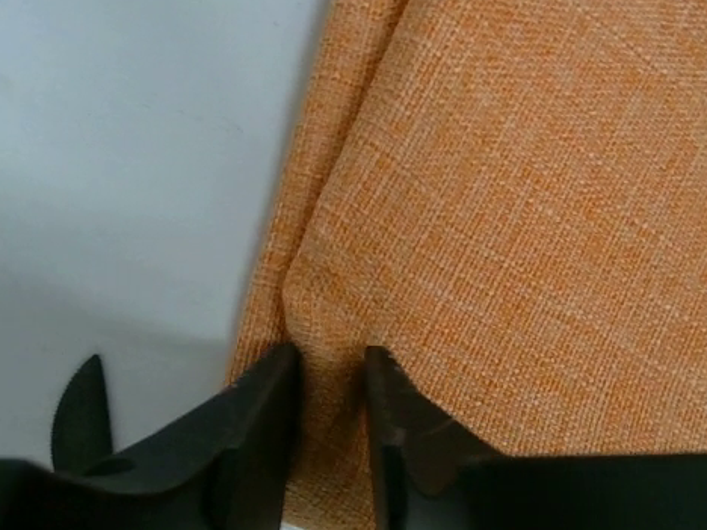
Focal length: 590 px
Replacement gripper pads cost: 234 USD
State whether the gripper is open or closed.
The gripper is partly open, with a gap between its jaws.

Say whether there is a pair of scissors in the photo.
No, there isn't.

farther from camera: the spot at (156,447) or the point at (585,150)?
It's the point at (585,150).

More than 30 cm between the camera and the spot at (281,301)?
No.

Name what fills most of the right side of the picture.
It is a piece of orange woven fabric.

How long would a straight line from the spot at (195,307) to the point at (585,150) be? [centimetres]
11.2 cm

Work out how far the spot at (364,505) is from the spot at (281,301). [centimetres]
Just about 5.5 cm.

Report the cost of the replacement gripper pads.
234 USD

